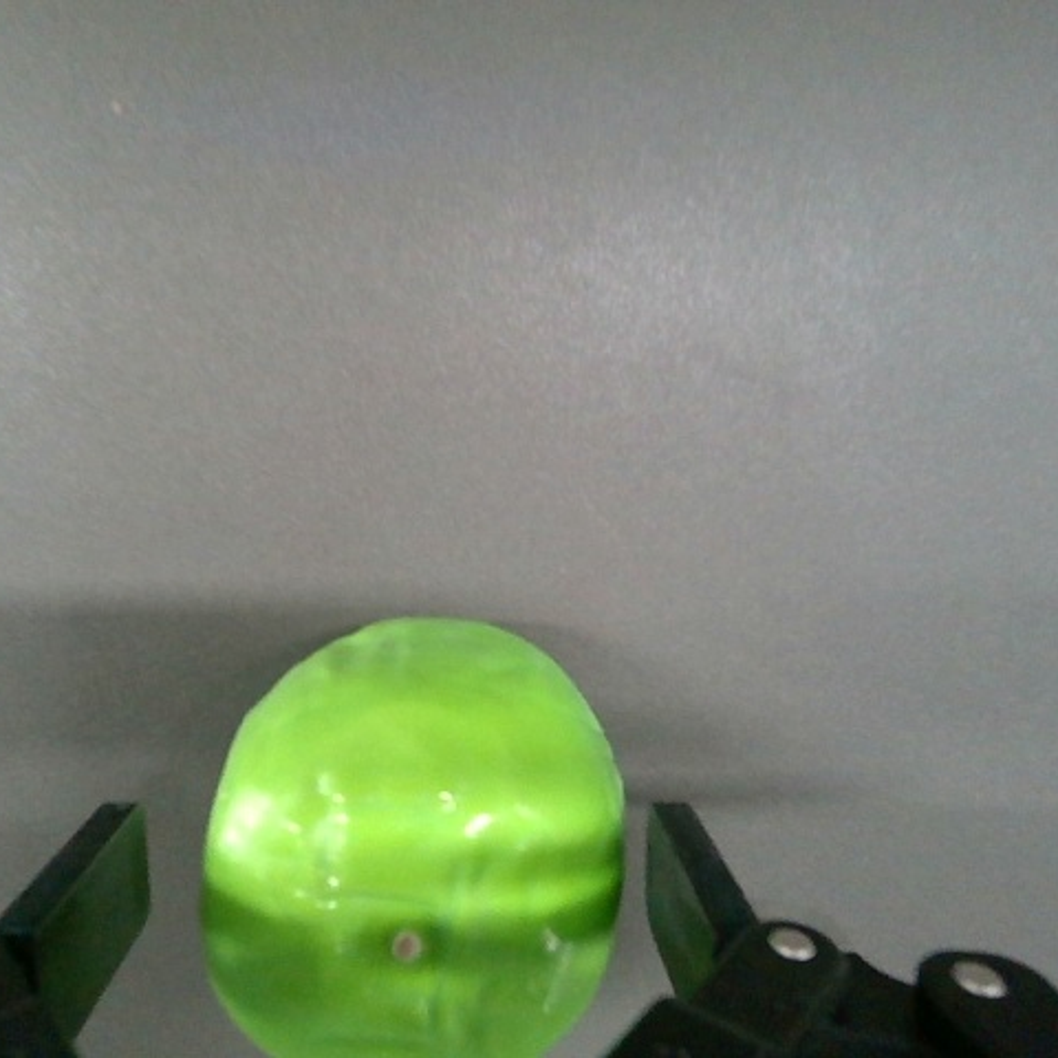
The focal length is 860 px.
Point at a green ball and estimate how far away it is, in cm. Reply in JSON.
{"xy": [413, 849], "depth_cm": 11.5}
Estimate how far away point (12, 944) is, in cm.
11.3
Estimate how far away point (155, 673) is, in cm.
18.0
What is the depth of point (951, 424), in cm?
17.5
